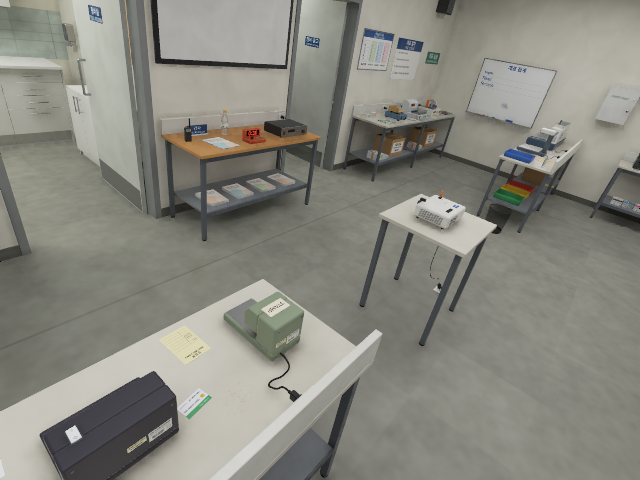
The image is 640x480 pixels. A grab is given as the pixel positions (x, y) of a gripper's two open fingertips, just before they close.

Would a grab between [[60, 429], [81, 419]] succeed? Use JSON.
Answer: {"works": false, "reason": "misses"}

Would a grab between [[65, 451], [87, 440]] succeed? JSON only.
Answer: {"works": false, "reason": "misses"}

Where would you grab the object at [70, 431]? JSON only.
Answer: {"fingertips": [[62, 441], [84, 430]]}

